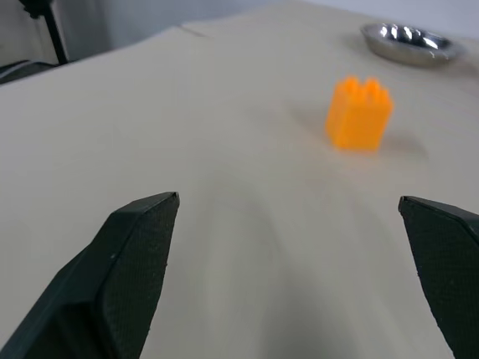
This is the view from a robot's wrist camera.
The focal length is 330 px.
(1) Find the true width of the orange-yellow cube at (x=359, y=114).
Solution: roughly 4.6 centimeters
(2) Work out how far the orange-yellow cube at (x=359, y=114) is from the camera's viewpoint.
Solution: roughly 22.6 centimeters
